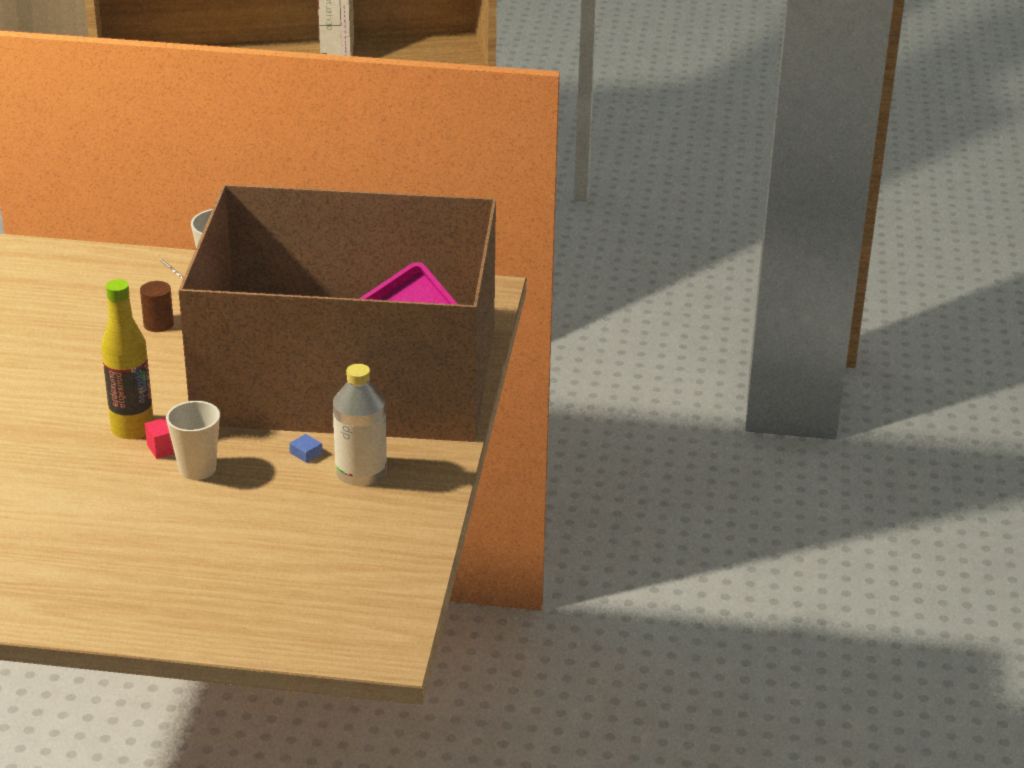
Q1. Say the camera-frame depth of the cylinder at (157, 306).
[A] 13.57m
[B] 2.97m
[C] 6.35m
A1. [B]

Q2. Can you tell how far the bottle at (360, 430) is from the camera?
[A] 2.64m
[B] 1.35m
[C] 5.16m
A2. [A]

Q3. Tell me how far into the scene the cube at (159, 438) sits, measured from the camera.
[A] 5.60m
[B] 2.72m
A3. [B]

